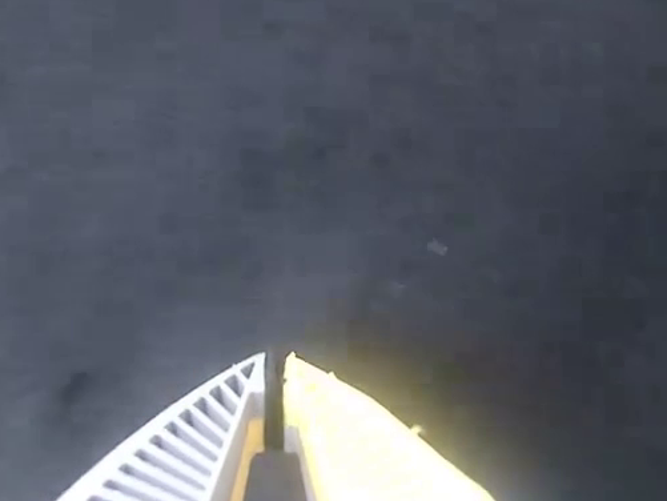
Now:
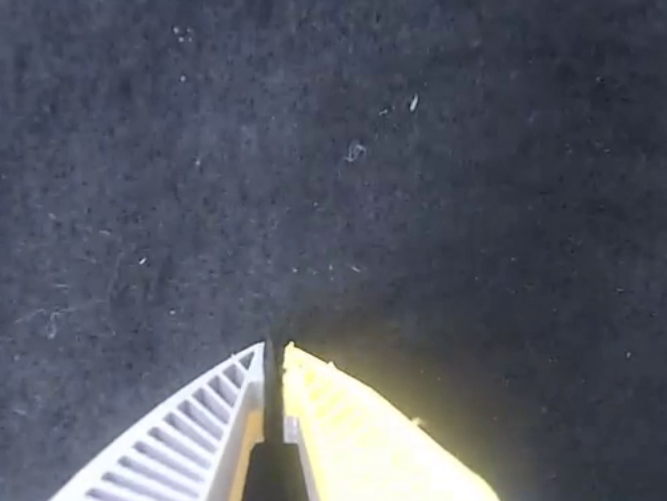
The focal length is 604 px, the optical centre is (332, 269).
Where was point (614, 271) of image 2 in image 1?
[619, 365]
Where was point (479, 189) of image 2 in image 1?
[492, 310]
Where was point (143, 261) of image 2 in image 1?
hidden
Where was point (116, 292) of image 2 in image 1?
hidden
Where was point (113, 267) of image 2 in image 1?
hidden
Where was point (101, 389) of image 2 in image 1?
out of view
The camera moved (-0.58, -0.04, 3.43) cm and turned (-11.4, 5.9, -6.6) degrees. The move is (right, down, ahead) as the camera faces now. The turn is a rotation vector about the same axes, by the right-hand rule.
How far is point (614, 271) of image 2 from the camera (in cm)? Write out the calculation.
Same point in image 1: (619, 365)
Lens distortion: small
With the camera's turn undone = (619, 365) rotated by (11.4, -5.9, 6.6) degrees = (537, 270)
Shift in x = 537 - 614 = -77 px
Pixels from centre = 537 - 332 = 205 px
Depth = (focal length · move right - pixels from centre · move ahead) / shift = (604 · (-0.58) - 205 · 3.43) / (-77) = (-350.32 - 703.15) / (-77) = -1053.47 / (-77) = 13.7 cm
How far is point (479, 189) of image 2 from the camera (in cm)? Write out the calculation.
Same point in image 1: (492, 310)
Lens distortion: small
With the camera's turn undone = (492, 310) rotated by (11.4, -5.9, 6.6) degrees = (429, 204)
Shift in x = 429 - 479 = -50 px
Pixels from centre = 429 - 332 = 97 px
Depth = (focal length · move right - pixels from centre · move ahead) / shift = (604 · (-0.58) - 97 · 3.43) / (-50) = (-350.32 - 332.71) / (-50) = -683.03 / (-50) = 13.7 cm
